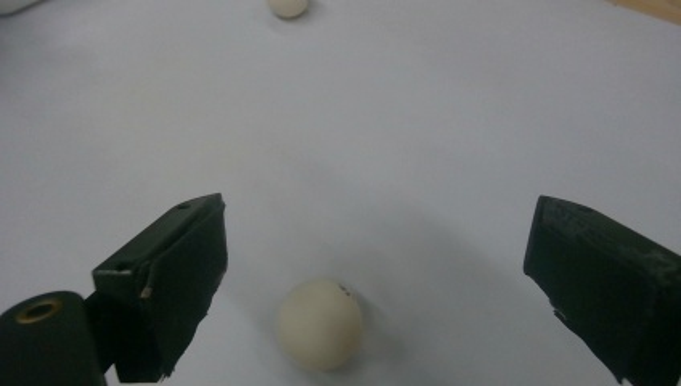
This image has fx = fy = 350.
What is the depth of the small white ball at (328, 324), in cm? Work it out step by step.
Physical size ≈ 3.9 cm
Edges: (277, 324), (363, 324)
Size in pixels = 363 - 277 = 86 px
Depth = focal length * physical size / size in pixels = 350 * 3.9 / 86 = 15.9 cm
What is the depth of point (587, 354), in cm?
17.2
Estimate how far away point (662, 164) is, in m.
0.227
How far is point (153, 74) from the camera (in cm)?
28.1
